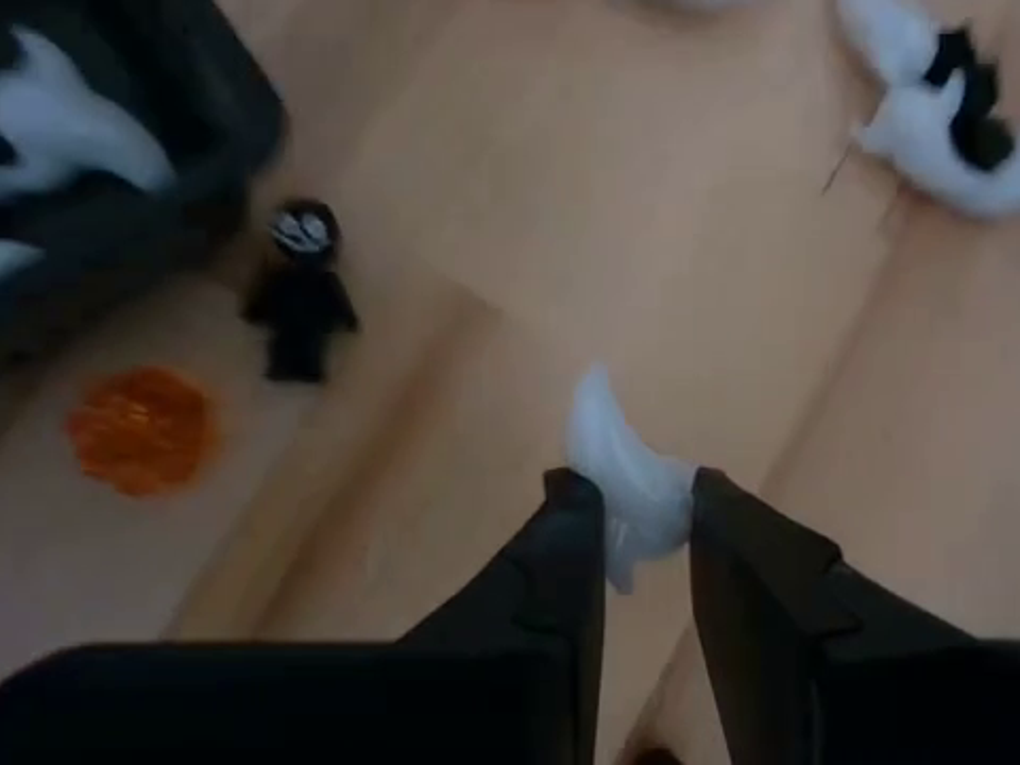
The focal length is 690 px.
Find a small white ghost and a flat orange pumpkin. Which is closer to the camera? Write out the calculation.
Small white ghost: pixel (623, 487), depth: about 10.3 cm
Flat orange pumpkin: pixel (141, 428), depth: about 12.4 cm
Compare the depths: 10.3 < 12.4
Answer: small white ghost
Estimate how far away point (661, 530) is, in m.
0.104
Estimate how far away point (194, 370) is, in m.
0.134
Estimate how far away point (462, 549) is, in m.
0.142
